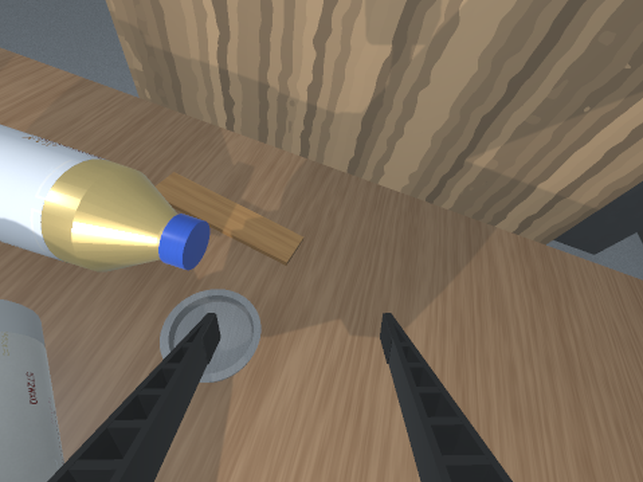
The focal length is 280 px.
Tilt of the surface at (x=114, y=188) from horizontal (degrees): 31
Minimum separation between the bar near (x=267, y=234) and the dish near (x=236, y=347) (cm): 3.9
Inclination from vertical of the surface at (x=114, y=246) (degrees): 21
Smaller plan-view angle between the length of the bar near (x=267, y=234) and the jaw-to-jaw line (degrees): 25
